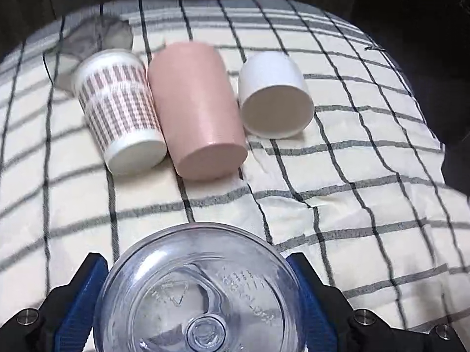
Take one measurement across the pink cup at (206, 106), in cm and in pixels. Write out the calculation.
Actual size ~ 6.4 cm
Edge pixels: (159, 121), (235, 98)
Apparent size = sqrt((235 - 159)**2 + (121 - 98)**2) = 79 px
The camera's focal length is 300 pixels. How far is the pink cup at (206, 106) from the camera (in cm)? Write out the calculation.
Depth = focal length * actual size / apparent size = 300 * 6.4 / 79 = 24.3 cm
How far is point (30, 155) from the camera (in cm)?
26.9
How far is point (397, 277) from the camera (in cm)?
21.3
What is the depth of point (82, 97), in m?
0.247
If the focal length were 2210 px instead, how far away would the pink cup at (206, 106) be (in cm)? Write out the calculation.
Depth = focal length * actual size / apparent size = 2210 * 6.4 / 79 = 179.0 cm
